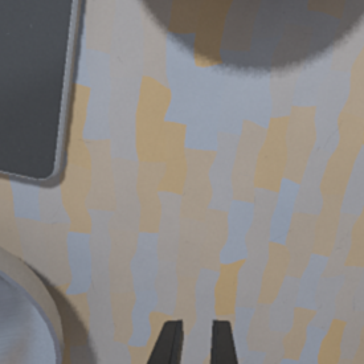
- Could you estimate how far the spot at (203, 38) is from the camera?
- 20.5cm
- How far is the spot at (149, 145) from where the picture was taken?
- 23.0cm
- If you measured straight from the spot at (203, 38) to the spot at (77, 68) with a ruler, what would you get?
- 6.6cm
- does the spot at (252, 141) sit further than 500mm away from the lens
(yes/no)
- no
